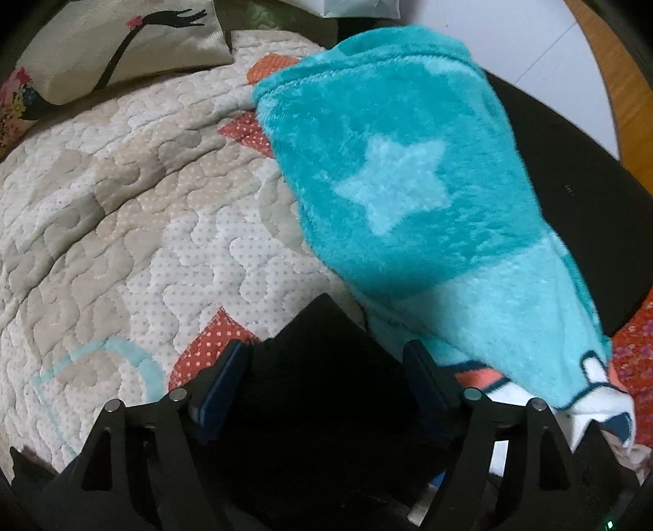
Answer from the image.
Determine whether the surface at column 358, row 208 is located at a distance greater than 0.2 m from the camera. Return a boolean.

false

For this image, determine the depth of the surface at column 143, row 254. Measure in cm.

11.4 cm

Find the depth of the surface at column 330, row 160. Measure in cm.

13.2 cm

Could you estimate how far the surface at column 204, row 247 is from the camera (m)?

0.130 m

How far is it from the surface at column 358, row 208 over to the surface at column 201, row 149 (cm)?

11.0 cm

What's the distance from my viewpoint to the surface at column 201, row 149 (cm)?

13.6 cm

